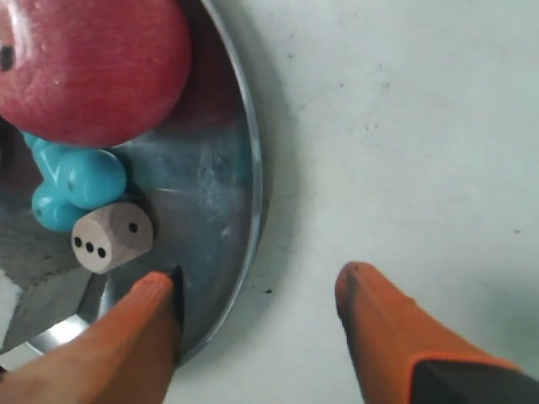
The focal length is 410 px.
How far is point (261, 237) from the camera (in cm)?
19.3
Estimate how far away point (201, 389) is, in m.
0.228
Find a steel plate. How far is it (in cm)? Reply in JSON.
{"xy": [197, 166], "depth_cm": 19.6}
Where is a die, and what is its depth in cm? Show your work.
Pixel: (113, 235)
Endpoints: (99, 208), (124, 262)
Apparent span = √((124 - 99)² + (262 - 208)²) = 60 px
Physical span ≈ 2.8 cm
Depth = focal length × physical span / apparent span = 410 × 2.8 / 60 = 19.1 cm
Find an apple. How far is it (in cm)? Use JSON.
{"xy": [94, 71], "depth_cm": 13.8}
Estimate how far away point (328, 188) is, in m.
0.181
